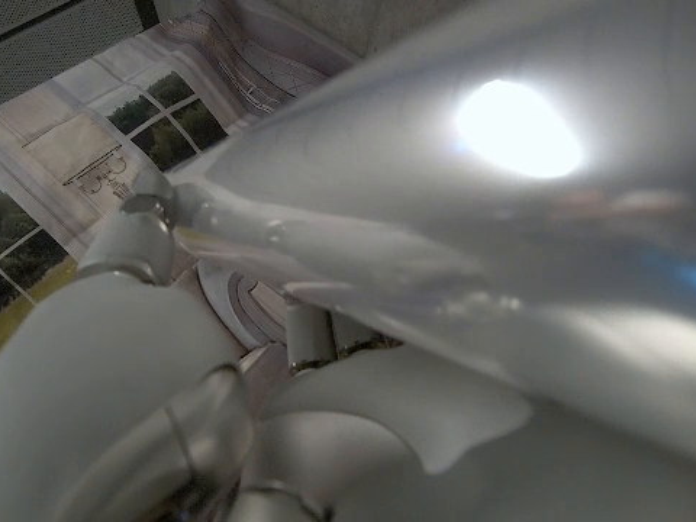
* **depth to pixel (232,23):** 764 mm
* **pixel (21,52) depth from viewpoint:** 977 mm
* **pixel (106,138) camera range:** 515 mm
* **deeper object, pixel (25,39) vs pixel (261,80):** pixel (25,39)
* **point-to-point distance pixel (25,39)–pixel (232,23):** 859 mm
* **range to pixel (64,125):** 504 mm
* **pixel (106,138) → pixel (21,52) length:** 960 mm
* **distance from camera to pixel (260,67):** 757 mm
